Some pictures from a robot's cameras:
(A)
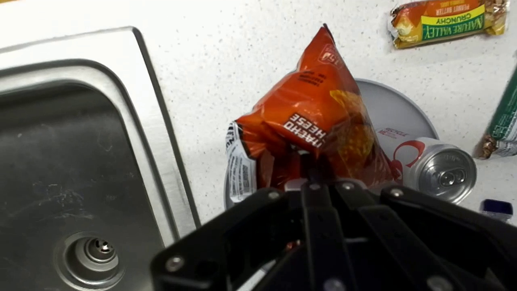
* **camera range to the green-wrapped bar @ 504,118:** 352 mm.
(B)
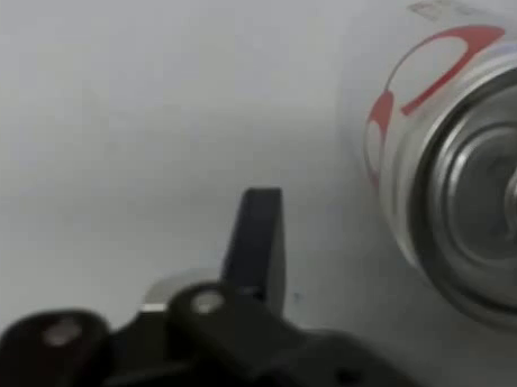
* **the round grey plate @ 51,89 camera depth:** 247 mm.
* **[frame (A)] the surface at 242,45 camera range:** 315 mm.
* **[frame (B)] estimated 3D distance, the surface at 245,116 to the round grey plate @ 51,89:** 57 mm.
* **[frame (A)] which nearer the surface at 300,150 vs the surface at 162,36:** The surface at 300,150.
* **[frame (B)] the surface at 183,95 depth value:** 247 mm.
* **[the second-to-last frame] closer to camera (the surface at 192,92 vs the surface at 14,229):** The surface at 192,92.
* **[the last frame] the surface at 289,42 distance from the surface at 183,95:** 35 mm.
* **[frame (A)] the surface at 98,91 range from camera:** 320 mm.
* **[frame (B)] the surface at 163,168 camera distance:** 254 mm.
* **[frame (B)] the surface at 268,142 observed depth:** 252 mm.
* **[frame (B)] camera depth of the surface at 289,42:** 242 mm.
